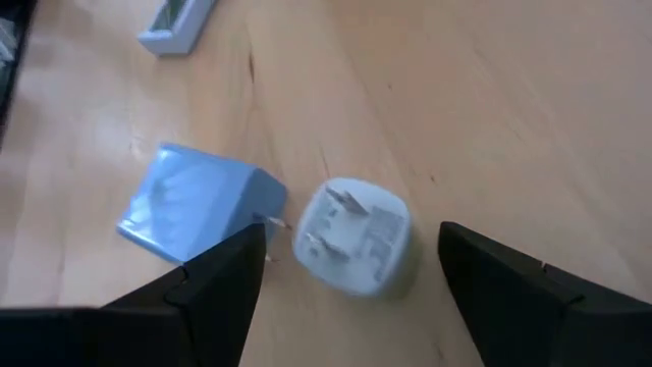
If every pixel's x is replaced by image width minus x, does the white plug adapter then sit to the left or right of the pale blue block at x=205, y=193?
Answer:
left
If a laser dot intended for the white plug adapter fell on the pale blue block at x=205, y=193, would the dot be off to the left or right of where it should be?
Answer:
left
